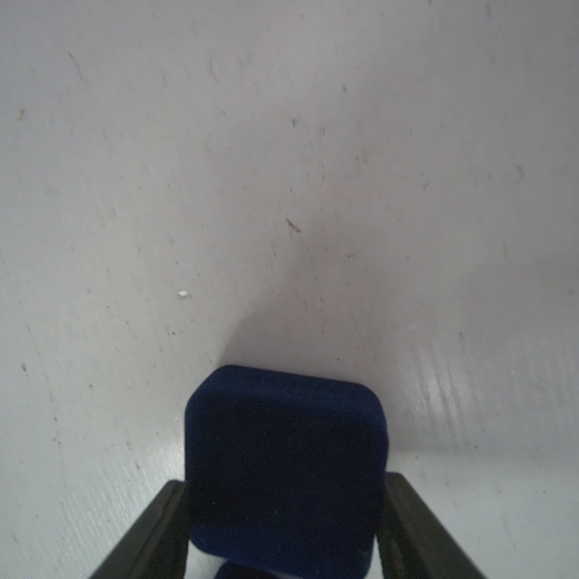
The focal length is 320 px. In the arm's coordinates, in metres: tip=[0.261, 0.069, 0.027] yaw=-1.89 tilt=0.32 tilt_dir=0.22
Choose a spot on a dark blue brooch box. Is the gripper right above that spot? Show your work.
Dark blue brooch box: at (285, 466)
Spot straight below the gripper: (279, 489)
Offset right in the image ≈ 0.002 m
Offset up in the image ≈ 0.010 m
Image right, in the arm's axes = (cos(yaw), sin(yaw)) = (cos(-1.89), sin(-1.89)) = (-0.314, -0.949)
Image up, in the arm's axes = (-sin(yaw), cos(yaw)) = (0.949, -0.314)
Move = offset right × image right + offset up × image up = 0.002 × (-0.314, -0.949) + 0.010 × (0.949, -0.314) = (0.009, -0.005) m
Goal = tip + move = (0.261, 0.069) + (0.009, -0.005) = (0.270, 0.064) m
Length of the move = √(0.009² + (-0.005)²) = 0.010 m
Lined up (within 0.02 m)? 0.010 < 0.02, so yes
